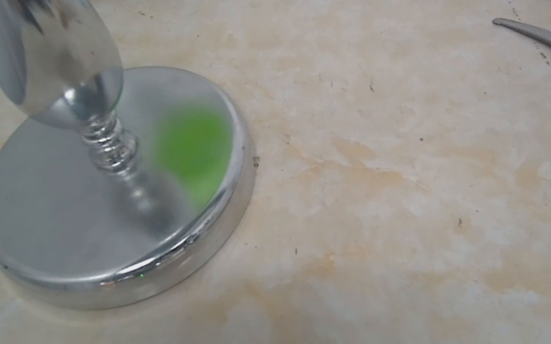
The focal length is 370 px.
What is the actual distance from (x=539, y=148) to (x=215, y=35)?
0.768 feet

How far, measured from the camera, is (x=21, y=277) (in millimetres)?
165

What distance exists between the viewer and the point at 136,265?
165mm

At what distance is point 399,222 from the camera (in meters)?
0.188

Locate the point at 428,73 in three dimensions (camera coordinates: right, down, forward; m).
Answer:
(0.105, -0.063, 0.250)

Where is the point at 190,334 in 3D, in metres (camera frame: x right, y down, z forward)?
(-0.037, 0.067, 0.165)

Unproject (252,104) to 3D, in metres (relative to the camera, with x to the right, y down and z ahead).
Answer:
(-0.014, -0.041, 0.246)

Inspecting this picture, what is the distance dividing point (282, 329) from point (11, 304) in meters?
0.125

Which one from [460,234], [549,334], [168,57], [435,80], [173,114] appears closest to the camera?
[549,334]

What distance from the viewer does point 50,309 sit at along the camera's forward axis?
17.3 centimetres

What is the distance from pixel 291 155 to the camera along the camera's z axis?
0.218 metres

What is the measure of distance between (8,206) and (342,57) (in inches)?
8.54

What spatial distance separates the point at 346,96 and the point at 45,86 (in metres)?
0.167

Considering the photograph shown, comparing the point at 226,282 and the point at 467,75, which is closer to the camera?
the point at 226,282

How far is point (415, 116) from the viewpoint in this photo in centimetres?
22.8

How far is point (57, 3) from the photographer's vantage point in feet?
0.442

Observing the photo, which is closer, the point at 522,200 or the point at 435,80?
the point at 522,200

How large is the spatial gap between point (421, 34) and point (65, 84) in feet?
0.786

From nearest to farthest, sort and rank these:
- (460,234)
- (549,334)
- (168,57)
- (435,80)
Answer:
(549,334), (460,234), (435,80), (168,57)

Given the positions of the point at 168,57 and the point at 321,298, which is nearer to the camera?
the point at 321,298

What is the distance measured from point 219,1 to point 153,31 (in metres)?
0.062

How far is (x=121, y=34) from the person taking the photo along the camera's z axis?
0.308 m

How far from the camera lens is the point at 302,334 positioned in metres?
0.161
